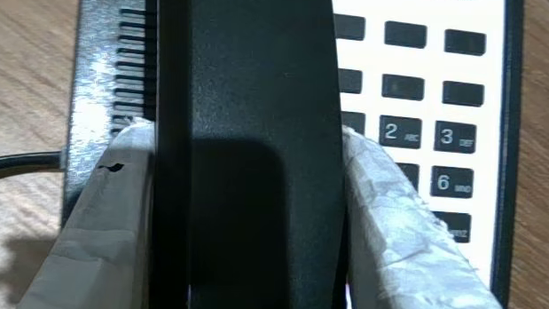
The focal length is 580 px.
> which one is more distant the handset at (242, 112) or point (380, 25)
Point (380, 25).
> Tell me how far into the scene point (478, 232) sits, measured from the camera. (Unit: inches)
Approx. 7.9 inches.
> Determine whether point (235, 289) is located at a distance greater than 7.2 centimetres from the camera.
Yes.
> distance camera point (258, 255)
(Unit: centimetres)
Approx. 9.3 centimetres.
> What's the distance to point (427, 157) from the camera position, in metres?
Approx. 0.199 metres.
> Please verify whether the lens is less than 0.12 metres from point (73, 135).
No.
